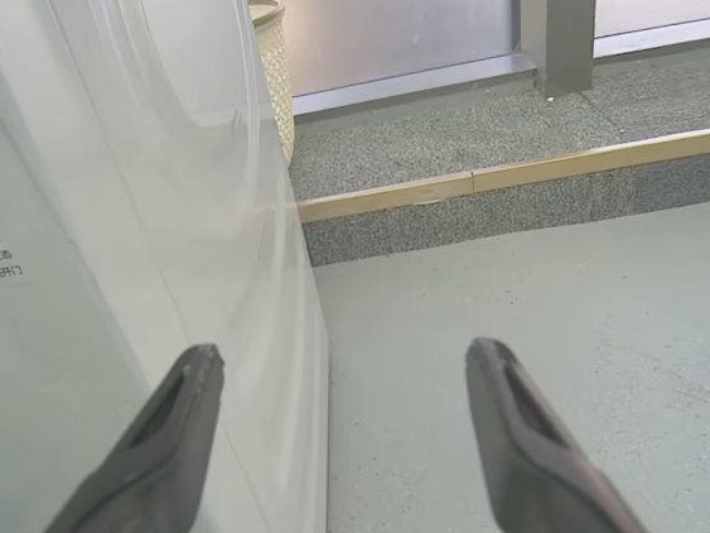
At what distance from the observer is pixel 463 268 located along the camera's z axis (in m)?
0.95

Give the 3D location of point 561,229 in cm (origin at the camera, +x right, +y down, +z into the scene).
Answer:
(33.2, -6.0, 100.5)

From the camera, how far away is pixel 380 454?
0.69 meters

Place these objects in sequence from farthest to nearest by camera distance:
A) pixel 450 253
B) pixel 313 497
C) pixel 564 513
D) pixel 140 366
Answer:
pixel 450 253 → pixel 313 497 → pixel 140 366 → pixel 564 513

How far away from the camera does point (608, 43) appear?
1.14 m

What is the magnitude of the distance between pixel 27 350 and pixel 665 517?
1.892 feet

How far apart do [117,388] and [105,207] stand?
73 mm

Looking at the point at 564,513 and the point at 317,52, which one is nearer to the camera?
the point at 564,513

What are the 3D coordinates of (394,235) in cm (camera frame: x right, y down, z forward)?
(6.1, -4.8, 98.6)

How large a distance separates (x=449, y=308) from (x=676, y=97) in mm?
536

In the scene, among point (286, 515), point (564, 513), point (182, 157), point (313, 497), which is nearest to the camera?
point (564, 513)

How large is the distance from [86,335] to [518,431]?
0.19 m

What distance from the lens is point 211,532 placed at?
1.008 feet

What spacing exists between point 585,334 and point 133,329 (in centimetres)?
67.7

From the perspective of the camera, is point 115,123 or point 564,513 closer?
point 564,513

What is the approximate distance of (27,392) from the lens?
248 mm

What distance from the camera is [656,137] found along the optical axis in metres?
0.94

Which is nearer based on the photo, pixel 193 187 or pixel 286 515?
pixel 193 187

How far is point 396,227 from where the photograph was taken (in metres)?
0.98

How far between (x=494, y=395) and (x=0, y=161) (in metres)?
0.18

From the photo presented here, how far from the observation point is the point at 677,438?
0.65 metres

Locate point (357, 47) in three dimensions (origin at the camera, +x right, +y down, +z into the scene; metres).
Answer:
(0.004, -0.400, 1.138)

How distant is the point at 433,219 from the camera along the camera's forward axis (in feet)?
3.19
